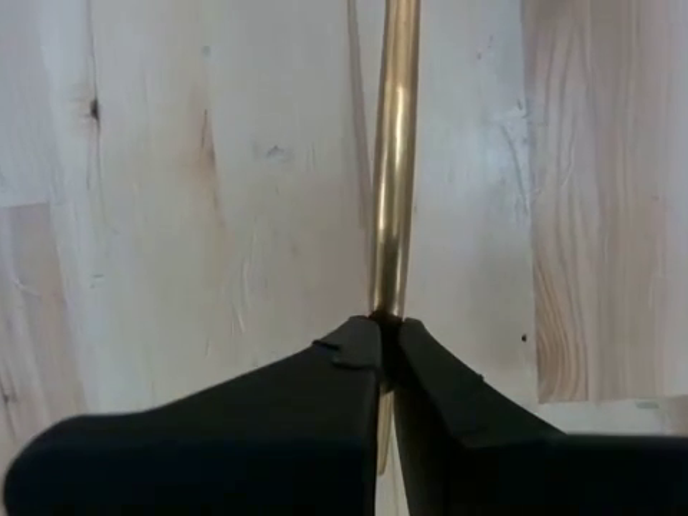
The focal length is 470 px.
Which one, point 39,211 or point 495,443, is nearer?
point 495,443

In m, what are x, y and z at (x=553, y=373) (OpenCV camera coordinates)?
(0.060, 0.033, 0.132)

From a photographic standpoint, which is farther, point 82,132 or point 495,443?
point 82,132

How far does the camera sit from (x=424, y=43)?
124 mm

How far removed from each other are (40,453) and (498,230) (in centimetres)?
11.7

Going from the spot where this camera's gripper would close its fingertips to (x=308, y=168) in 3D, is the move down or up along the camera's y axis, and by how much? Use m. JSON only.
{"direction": "up", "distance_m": 0.044}

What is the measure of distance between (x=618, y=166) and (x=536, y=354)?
0.06 m

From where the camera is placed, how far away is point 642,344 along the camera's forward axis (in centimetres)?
13.0

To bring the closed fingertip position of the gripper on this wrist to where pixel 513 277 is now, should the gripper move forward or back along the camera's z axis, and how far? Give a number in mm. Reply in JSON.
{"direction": "forward", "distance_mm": 21}

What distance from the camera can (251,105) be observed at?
0.420 feet

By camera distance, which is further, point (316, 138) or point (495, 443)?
point (316, 138)

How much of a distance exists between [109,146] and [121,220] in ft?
0.07

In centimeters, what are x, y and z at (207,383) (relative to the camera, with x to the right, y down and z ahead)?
(-4.1, 3.7, 13.8)

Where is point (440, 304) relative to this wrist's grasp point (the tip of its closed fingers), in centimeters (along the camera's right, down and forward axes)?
(1.8, -0.6, 2.2)

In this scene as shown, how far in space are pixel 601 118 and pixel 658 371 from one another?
7.3cm

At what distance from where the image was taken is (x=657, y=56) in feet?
0.40

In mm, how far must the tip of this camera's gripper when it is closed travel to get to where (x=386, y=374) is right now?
23

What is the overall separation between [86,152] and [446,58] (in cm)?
10.4

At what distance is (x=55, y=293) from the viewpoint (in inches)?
5.40

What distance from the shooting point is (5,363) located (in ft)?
0.46

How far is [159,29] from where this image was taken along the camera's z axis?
0.13 metres

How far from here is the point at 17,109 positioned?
0.431 ft

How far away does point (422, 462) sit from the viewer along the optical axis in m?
0.07

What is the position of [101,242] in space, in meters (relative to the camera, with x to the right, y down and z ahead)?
(-0.071, -0.004, 0.135)
